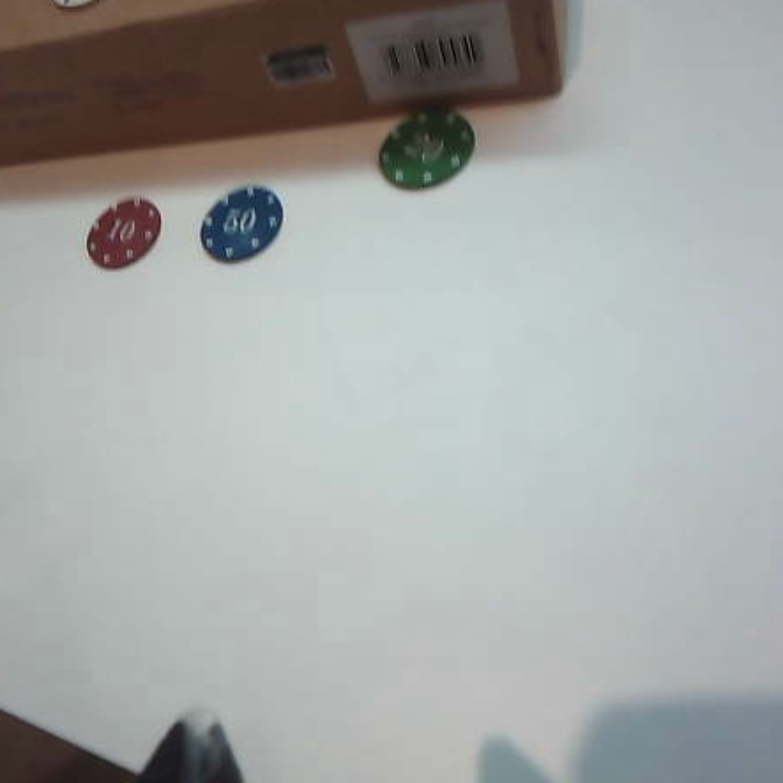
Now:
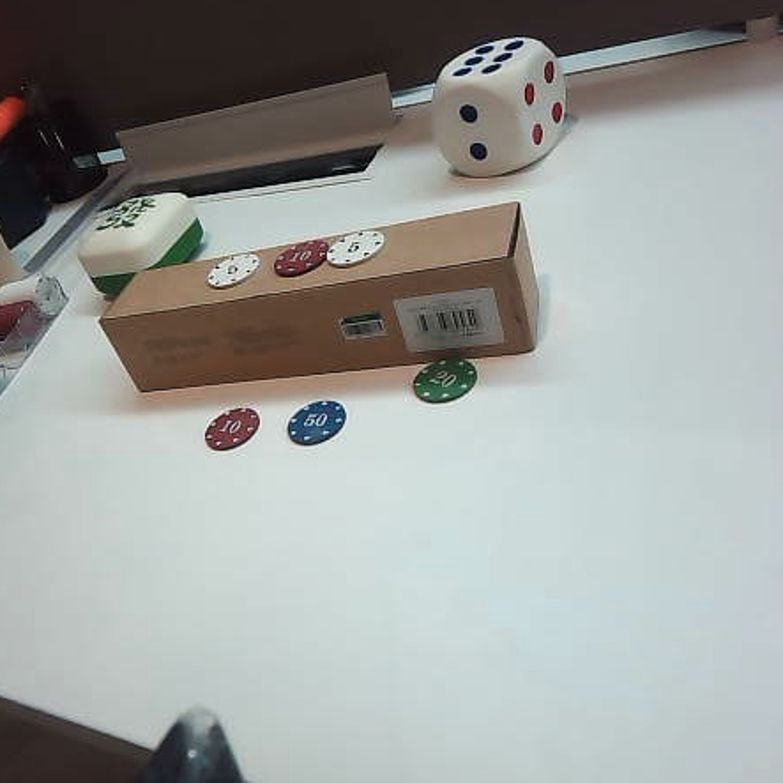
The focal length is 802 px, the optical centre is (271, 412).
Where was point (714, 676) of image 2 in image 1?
out of view
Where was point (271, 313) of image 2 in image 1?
[157, 51]
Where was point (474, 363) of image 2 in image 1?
[469, 118]
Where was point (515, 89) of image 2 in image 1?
out of view
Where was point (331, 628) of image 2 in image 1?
[281, 567]
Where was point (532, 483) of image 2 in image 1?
[561, 335]
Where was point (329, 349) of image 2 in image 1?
[251, 102]
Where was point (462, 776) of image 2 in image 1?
out of view
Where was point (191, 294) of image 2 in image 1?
[30, 21]
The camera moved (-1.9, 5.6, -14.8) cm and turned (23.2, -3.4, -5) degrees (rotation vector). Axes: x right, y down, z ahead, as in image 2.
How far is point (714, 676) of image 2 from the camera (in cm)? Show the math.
Match in image 1: out of view, so can't triangulate
Depth by eye: about 30.1 cm
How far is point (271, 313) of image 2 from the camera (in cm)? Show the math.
Match in image 1: (157, 51)
Lens distortion: small
Corrected for the turn = (157, 51) rotated by (-23.2, 3.4, 5) degrees = (229, 393)
Disparity in y = 393 - 313 = 80 px
Pixels from centre = 393 - 412 = -19 px
Depth = (focal length * move down - pixels from centre * move ahead) / disparity = (802 * 5.6 - (-19) * (-14.8)) / 80 = (4491.2 - 281.2) / 80 = 4210 / 80 = 52.6 cm
